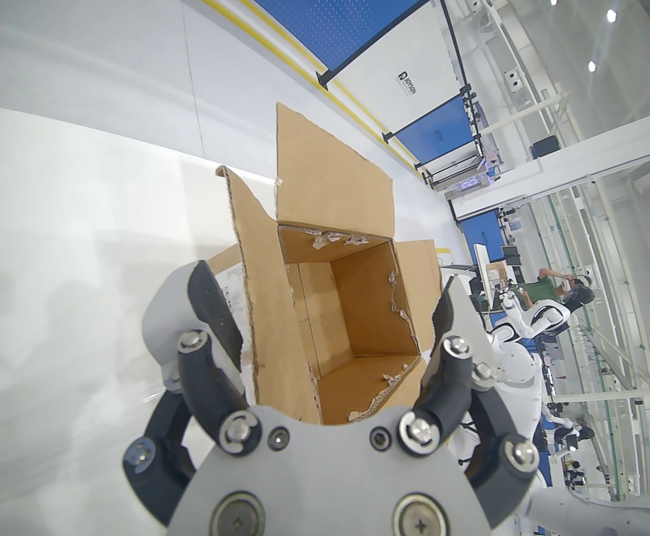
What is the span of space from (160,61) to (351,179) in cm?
127.6

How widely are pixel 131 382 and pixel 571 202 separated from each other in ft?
22.780

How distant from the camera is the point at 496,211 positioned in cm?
483.4

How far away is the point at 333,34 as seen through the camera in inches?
68.47

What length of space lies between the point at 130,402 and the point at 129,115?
42.53 inches

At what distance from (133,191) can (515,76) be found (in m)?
6.607

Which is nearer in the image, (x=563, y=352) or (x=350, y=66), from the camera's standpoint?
(x=350, y=66)

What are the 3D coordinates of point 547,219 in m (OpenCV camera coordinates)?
(4.564, -1.014, 4.848)

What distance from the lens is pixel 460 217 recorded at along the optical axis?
5156mm

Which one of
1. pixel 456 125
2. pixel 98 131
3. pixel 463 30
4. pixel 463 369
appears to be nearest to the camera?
pixel 463 369

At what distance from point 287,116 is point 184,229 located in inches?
8.37

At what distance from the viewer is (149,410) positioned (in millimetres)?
256

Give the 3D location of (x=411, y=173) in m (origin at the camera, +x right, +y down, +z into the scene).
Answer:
(1.269, -1.453, 3.716)

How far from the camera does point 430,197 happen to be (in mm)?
4280

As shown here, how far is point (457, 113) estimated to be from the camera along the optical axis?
282.8cm

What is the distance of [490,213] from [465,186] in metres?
0.759

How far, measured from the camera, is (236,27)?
4.681 feet

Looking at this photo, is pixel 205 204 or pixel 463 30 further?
pixel 463 30

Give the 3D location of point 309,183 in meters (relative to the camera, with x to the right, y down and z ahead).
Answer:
(-0.023, -0.097, 0.278)

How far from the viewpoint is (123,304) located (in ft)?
0.870

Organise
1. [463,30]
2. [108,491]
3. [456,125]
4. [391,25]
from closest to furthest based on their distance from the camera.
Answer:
[108,491], [391,25], [456,125], [463,30]

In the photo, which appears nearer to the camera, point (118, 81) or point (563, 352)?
point (118, 81)

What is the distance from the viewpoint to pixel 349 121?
2.389 meters
